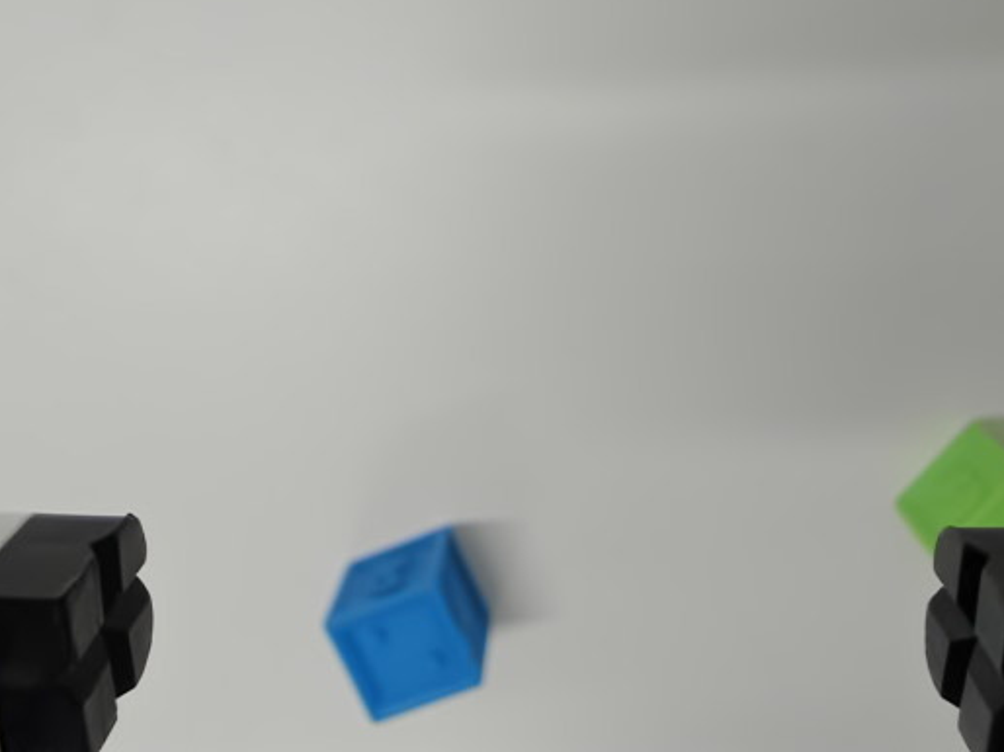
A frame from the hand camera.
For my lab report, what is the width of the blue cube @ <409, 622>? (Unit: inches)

2.8 inches

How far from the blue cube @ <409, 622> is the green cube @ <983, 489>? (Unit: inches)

9.8 inches

